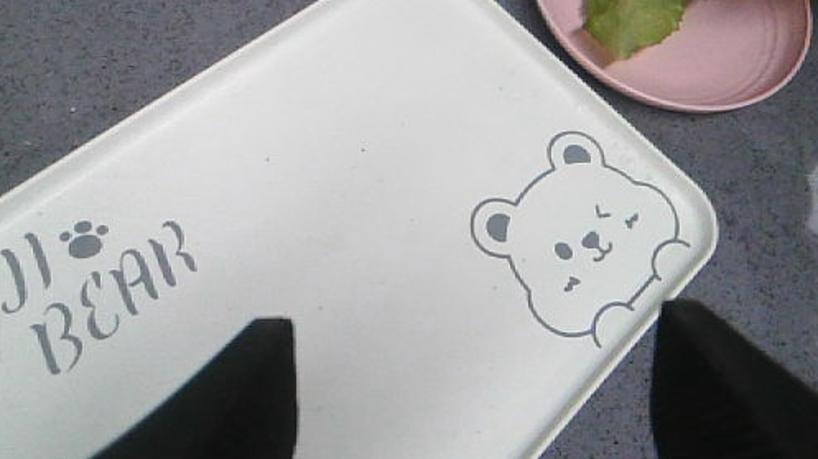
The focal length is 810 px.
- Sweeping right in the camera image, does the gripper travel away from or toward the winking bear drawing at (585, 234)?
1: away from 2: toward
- 2
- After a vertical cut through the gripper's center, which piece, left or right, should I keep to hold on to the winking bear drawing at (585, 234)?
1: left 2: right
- 2
